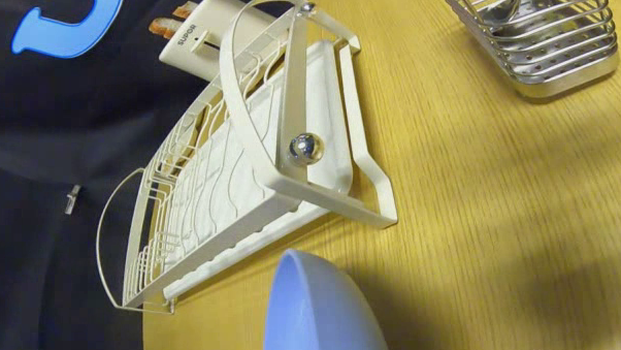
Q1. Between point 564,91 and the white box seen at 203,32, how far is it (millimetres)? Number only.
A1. 423

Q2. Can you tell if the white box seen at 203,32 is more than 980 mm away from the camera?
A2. No

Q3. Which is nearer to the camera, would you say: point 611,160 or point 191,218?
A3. point 611,160

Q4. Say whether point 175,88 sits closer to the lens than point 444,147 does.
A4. No

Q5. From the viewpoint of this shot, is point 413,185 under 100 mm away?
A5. No

